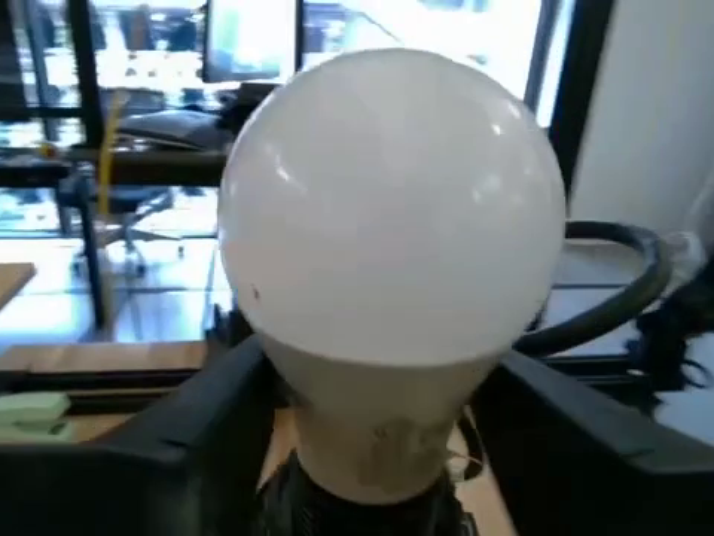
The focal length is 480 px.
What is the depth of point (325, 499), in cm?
10.3
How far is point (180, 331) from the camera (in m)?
2.045
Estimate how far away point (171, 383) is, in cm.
69.1
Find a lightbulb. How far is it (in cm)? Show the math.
Position in the image: (393, 188)
Opposite edges: (225, 173), (509, 345)
Span in the image = √((509 − 225)² + (345 − 173)²) = 332 px
Actual span ≈ 5.1 cm
Distance = focal length × actual span ÷ span in the image = 480 × 5.1 ÷ 332 = 7.4 cm
